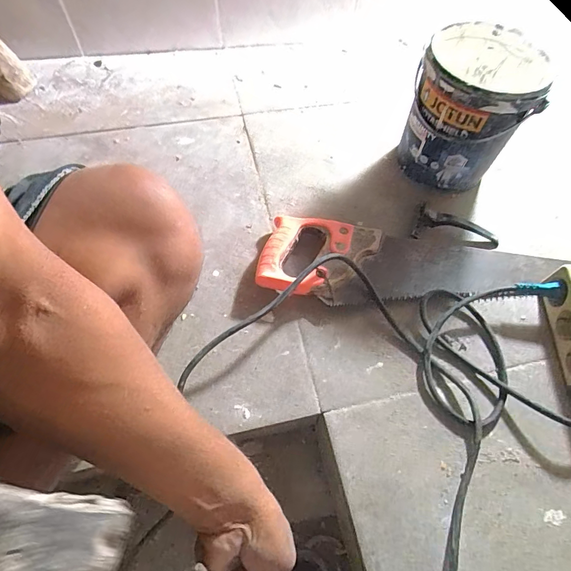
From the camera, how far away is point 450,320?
1.615 feet

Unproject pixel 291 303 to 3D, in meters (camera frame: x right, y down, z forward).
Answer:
(0.008, 0.023, 0.491)

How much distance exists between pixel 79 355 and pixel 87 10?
2.294 ft

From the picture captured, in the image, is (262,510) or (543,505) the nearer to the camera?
(262,510)

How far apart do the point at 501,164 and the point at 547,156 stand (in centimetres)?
6.6

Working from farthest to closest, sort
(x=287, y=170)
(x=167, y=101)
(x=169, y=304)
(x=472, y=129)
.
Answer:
1. (x=167, y=101)
2. (x=287, y=170)
3. (x=472, y=129)
4. (x=169, y=304)

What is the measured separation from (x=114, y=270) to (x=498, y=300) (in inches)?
18.21

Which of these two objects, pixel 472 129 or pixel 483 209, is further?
pixel 483 209

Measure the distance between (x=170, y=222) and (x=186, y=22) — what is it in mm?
563

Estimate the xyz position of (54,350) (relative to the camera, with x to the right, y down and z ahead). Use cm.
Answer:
(-14.9, 4.2, 25.4)

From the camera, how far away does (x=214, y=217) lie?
56.2 centimetres

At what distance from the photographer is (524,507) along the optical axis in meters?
0.40

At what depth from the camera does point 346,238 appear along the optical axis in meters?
0.52

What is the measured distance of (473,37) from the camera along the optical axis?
0.55 meters

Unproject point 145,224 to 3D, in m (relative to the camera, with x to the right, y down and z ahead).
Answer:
(-0.118, -0.051, 0.332)

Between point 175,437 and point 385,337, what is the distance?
27.6cm

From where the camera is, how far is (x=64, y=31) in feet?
2.27

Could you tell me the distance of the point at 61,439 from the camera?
0.28 metres

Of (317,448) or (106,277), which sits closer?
(106,277)

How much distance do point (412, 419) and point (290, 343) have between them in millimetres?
160

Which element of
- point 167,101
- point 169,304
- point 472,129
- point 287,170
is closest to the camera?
point 169,304

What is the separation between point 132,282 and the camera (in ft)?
1.09

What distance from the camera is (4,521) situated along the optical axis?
0.691 feet
